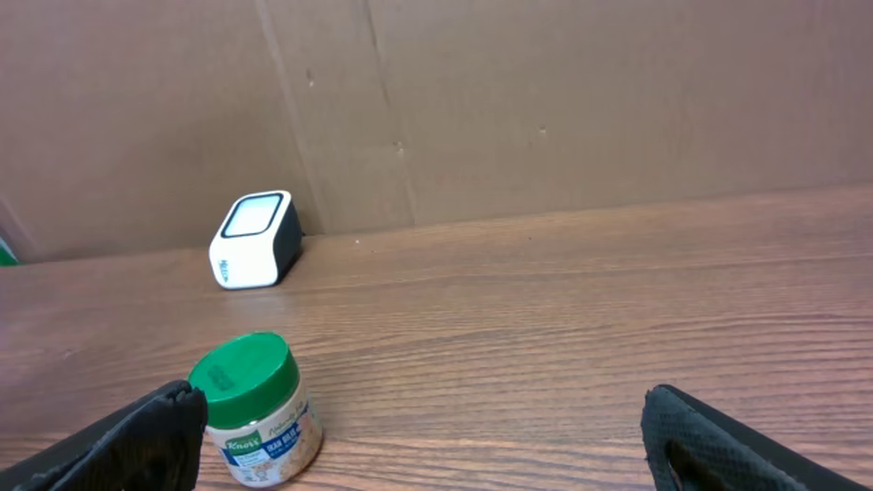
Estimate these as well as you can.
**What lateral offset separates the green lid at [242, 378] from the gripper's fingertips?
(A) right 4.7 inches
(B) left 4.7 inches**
B

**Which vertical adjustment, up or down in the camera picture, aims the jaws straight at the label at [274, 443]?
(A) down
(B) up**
A

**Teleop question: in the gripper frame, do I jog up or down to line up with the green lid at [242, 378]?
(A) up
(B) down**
B

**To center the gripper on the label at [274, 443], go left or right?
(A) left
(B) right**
A

